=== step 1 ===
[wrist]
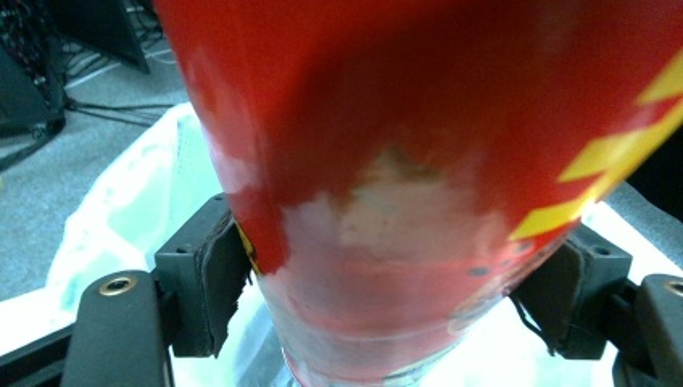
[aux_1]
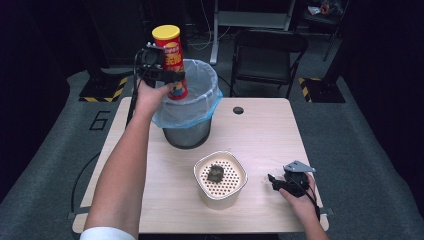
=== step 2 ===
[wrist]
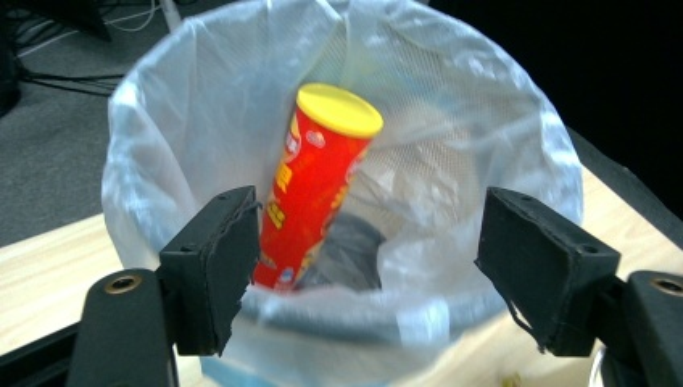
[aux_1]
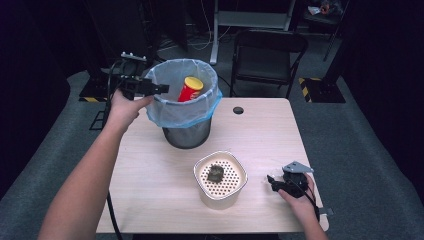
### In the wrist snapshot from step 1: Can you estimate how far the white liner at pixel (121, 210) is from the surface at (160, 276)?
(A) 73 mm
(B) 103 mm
(B) 103 mm

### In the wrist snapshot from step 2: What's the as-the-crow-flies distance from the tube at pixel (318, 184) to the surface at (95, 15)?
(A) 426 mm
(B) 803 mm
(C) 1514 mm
(C) 1514 mm

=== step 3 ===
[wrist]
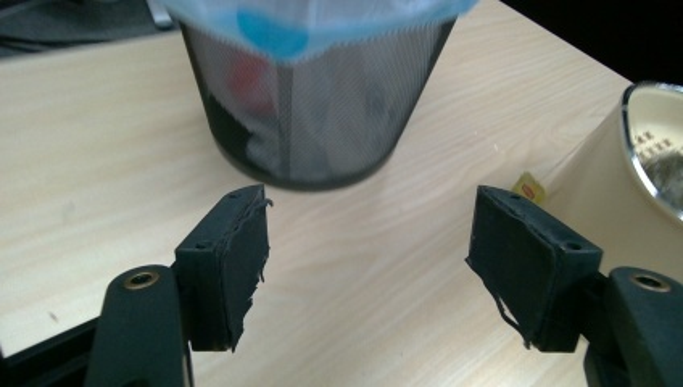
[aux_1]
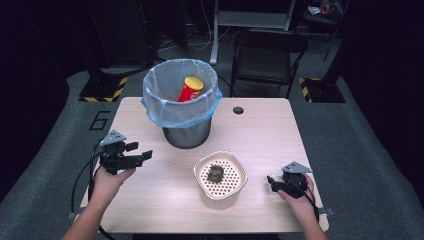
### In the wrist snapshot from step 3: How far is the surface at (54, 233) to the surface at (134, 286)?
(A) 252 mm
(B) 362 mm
(A) 252 mm

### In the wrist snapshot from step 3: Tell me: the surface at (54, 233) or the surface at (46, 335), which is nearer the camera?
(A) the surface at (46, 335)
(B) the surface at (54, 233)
(A) the surface at (46, 335)

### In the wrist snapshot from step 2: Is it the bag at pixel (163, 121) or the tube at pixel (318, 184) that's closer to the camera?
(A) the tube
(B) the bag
(B) the bag

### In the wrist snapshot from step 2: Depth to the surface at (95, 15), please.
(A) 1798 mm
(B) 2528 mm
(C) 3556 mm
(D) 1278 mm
(D) 1278 mm

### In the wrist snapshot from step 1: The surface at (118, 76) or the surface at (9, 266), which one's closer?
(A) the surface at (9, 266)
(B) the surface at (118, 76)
(A) the surface at (9, 266)

